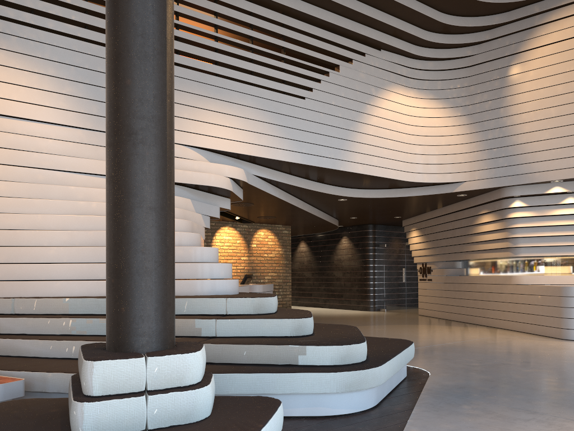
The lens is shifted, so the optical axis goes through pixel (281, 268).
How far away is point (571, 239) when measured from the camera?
8.98 metres

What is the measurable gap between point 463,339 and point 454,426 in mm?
5249

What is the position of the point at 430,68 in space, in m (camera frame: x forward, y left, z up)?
(9.47, -2.86, 3.85)

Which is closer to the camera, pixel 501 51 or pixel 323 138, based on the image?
pixel 323 138

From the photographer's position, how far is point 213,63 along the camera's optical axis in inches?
277

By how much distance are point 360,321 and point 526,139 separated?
539 cm

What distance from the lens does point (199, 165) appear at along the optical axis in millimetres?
6783

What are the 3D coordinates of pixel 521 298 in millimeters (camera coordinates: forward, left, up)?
(9454, -4587, -559)

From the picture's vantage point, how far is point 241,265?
13020mm

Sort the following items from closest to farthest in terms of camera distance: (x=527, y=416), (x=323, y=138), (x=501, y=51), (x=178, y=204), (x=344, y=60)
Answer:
1. (x=527, y=416)
2. (x=178, y=204)
3. (x=323, y=138)
4. (x=501, y=51)
5. (x=344, y=60)

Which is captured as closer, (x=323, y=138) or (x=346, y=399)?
(x=346, y=399)

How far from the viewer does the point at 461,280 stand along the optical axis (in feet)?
37.8

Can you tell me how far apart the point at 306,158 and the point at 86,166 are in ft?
11.3

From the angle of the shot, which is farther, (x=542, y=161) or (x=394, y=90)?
(x=394, y=90)

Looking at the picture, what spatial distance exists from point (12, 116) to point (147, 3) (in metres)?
3.61

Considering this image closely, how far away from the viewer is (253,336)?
446 centimetres

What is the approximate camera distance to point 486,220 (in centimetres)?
999

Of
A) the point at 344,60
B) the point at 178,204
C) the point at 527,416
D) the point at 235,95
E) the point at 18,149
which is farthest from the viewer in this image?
the point at 344,60

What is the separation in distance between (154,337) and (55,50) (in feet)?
15.2

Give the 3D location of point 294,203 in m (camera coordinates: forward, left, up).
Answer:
(9.86, -0.25, 1.31)

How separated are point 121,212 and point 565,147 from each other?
8175 millimetres

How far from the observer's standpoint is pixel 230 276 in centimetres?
554

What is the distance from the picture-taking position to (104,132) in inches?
237
